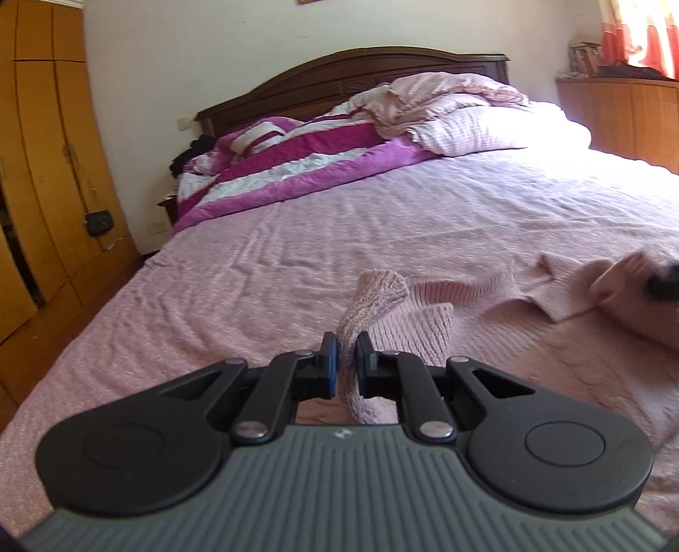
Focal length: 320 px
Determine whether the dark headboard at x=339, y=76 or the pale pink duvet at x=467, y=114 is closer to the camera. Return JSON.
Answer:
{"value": "pale pink duvet"}
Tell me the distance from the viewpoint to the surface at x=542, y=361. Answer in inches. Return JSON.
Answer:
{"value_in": 7.3}
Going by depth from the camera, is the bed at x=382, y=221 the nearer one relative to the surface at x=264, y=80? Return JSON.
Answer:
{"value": true}
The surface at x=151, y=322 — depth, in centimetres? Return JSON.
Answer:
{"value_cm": 46.1}
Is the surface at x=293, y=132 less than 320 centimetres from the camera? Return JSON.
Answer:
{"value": true}
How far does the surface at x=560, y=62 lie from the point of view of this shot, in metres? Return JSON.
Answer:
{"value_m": 1.521}
